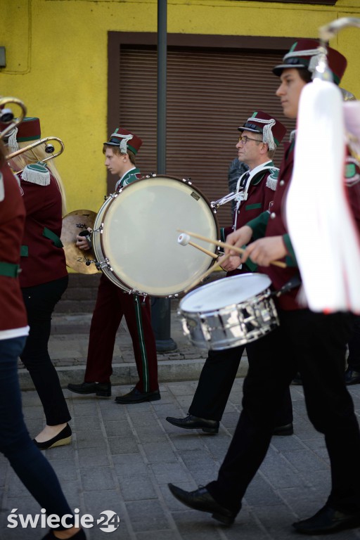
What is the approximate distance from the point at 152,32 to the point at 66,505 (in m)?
6.70

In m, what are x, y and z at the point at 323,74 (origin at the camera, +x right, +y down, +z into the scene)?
(0.54, -0.74, 2.88)

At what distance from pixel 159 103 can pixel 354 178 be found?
4.13 metres

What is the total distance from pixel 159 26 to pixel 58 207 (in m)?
2.89

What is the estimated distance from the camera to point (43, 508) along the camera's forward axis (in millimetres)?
3002

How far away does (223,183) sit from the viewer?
367 inches

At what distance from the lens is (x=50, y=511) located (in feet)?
9.83

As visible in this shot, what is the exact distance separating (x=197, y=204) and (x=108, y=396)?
64.9 inches

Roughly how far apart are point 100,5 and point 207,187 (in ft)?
7.96

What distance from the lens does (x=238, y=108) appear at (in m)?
9.23

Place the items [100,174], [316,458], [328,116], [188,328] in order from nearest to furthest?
1. [328,116]
2. [188,328]
3. [316,458]
4. [100,174]

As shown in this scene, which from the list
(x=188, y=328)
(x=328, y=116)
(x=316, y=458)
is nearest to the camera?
(x=328, y=116)

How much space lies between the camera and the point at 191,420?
471 cm

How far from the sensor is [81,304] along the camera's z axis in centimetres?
881

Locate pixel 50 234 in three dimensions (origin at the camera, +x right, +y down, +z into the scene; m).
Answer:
(-0.76, -0.21, 4.54)

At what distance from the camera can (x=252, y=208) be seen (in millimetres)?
4555

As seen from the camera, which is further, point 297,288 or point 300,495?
point 300,495

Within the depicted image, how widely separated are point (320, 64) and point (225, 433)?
8.59ft

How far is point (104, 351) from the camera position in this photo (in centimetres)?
556

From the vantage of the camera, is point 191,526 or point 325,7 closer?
point 191,526

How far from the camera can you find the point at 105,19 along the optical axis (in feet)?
28.5

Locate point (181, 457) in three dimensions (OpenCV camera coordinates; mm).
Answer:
(6, 1067, 4355)

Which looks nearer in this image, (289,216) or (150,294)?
(289,216)
